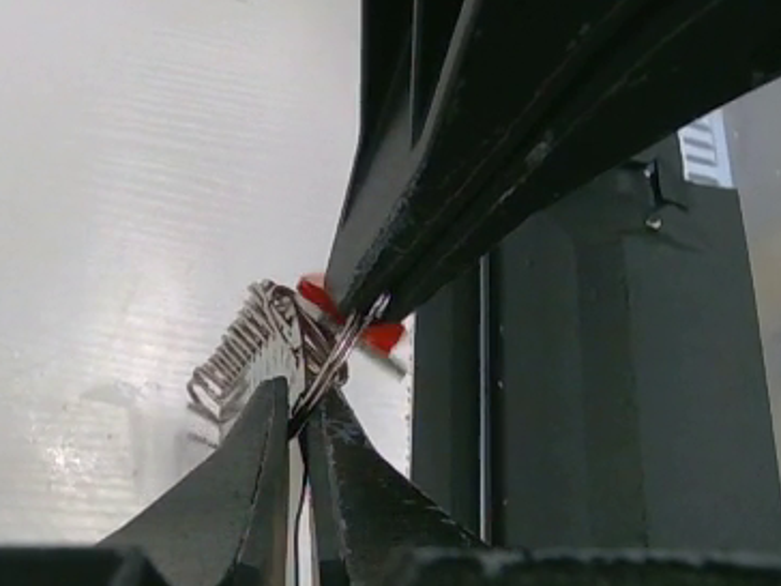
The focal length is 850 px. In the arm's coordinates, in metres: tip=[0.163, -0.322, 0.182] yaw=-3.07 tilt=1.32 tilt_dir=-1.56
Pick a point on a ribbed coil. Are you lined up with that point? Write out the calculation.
Ribbed coil: pixel (247, 350)
Where the gripper would land if lowered straight down: (191, 545)
Gap right in the image ≈ -0.005 m (as if seen from straight overhead; perspective puts the point's pixel right of the landing spot)
Gap up in the image ≈ 0.018 m
Image right, in the arm's axes = (cos(yaw), sin(yaw)) = (cos(-3.07), sin(-3.07)) = (-0.997, -0.072)
Image up, in the arm's axes = (-sin(yaw), cos(yaw)) = (0.072, -0.997)
Move = gap right * image right + gap up * image up = -0.005 * (-0.997, -0.072) + 0.018 * (0.072, -0.997) = (0.006, -0.018) m
Target = tip + move = (0.163, -0.322) + (0.006, -0.018) = (0.169, -0.340) m
Length of the move = sqrt(0.006^2 + (-0.018)^2) = 0.019 m
Lined up (within 0.02 m)? 0.019 < 0.02, so yes
